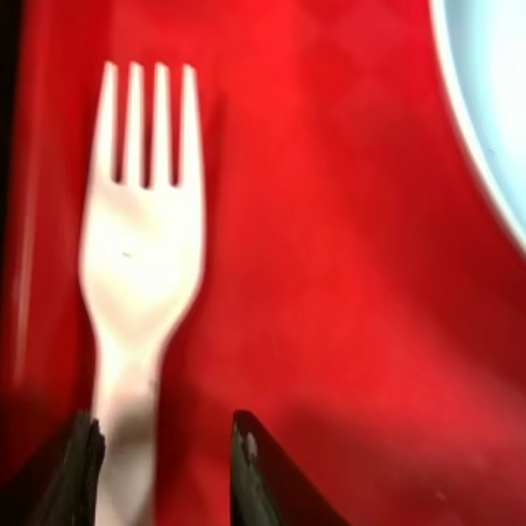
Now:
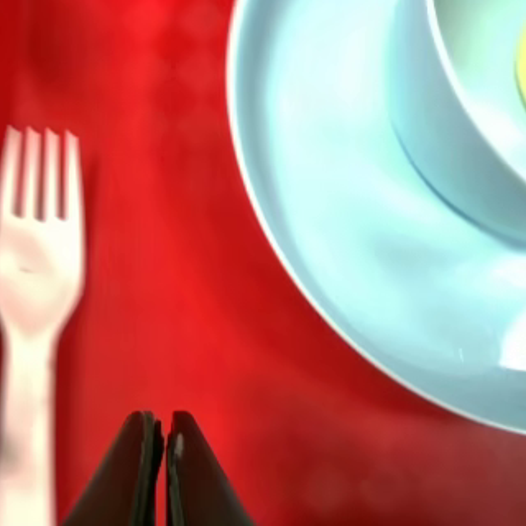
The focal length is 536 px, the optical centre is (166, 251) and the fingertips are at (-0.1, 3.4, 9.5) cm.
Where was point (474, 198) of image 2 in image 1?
out of view
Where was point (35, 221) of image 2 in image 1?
[140, 188]
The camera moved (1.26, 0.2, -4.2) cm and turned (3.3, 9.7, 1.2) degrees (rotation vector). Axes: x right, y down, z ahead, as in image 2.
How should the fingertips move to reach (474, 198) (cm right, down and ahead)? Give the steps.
In image 1: out of view, so can't triangulate
Depth ≈ 14.5 cm
Right of the camera = (x - centre x) · depth / focal length = (474 - 166) · 14.5 / 536 = 8.3 cm
Down from the camera = (y - centre y) · depth / focal length = (198 - 251) · 14.5 / 536 = -1.4 cm
From the fingertips = (right, down, depth) - fingertips = (8.3, -1.4, 14.5) - (-0.1, 3.4, 9.5) = (8.4, -4.8, 5.0) cm
Between the fingers? no
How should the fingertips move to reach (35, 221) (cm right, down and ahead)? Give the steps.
In image 1: (140, 188)
Lens distortion: small
With the camera's turn undone = (140, 188) rotated by (-3.3, -9.7, -1.2) degrees = (47, 220)
Disparity in x = 47 - 35 = 12 px
Pixels from centre = 47 - 166 = -119 px
Depth = (focal length · move right - pixels from centre · move ahead) / disparity = (536 · 1.26 - (-119) · (-4.2)) / 12 = (675.36 - 499.8) / 12 = 175.56 / 12 = 14.6 cm
Right of the camera = (x - centre x) · depth / focal length = (35 - 166) · 14.6 / 536 = -3.6 cm
Down from the camera = (y - centre y) · depth / focal length = (221 - 251) · 14.6 / 536 = -0.8 cm
From the fingertips = (right, down, depth) - fingertips = (-3.6, -0.8, 14.6) - (-0.1, 3.4, 9.5) = (-3.5, -4.2, 5.1) cm
Between the fingers? no
